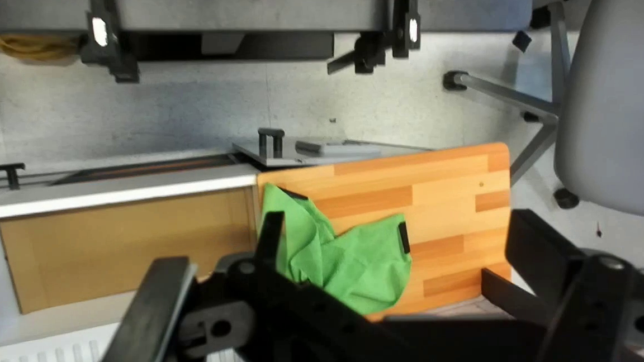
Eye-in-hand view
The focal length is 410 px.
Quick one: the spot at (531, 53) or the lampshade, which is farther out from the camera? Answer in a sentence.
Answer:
I can't find the lampshade in this picture.
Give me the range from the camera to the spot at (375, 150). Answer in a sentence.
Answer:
The distance between the lens and the spot at (375, 150) is 0.684 m.
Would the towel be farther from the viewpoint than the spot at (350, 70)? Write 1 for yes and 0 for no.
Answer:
0
